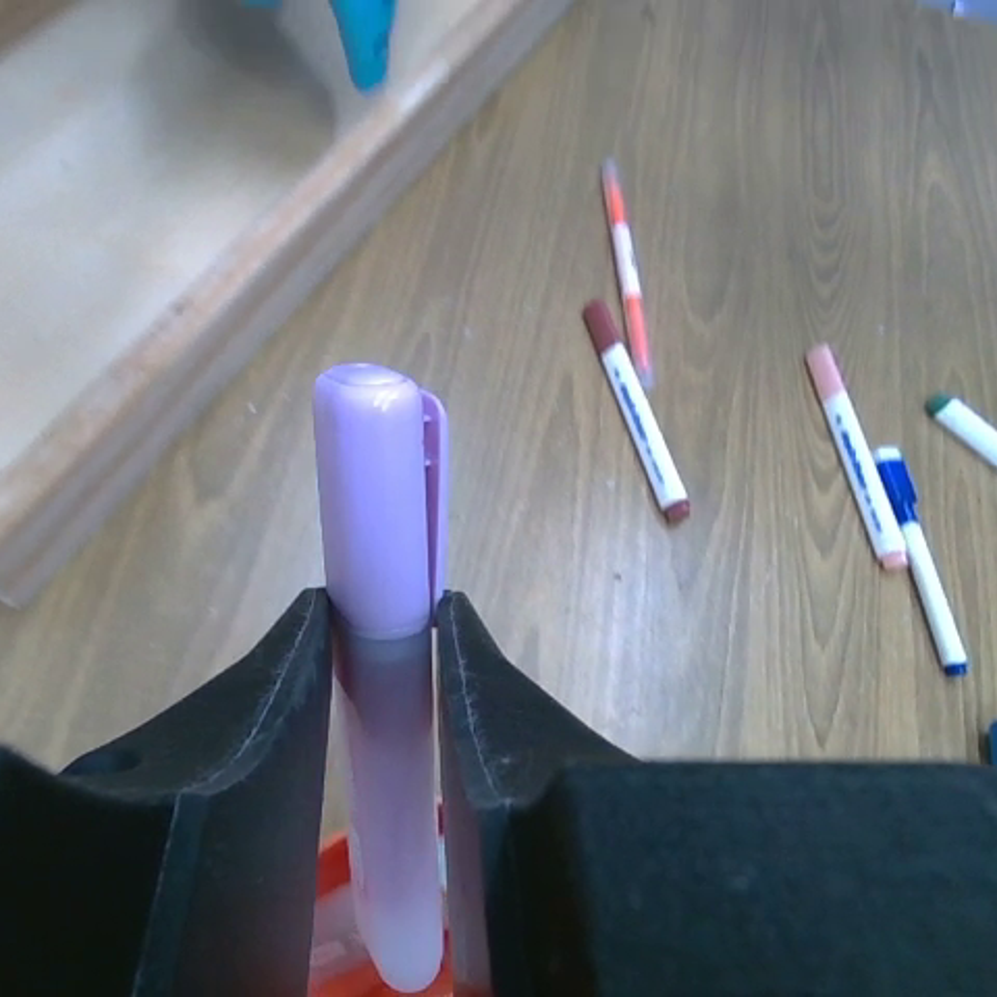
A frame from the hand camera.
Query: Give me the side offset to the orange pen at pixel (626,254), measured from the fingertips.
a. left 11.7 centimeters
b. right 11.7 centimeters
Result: b
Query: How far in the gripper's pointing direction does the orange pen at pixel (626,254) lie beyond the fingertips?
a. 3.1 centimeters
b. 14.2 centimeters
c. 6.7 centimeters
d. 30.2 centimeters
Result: d
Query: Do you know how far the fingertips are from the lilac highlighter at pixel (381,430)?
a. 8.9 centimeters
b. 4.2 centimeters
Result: b
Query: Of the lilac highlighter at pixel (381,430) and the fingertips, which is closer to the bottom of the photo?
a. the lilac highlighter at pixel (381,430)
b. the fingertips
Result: b
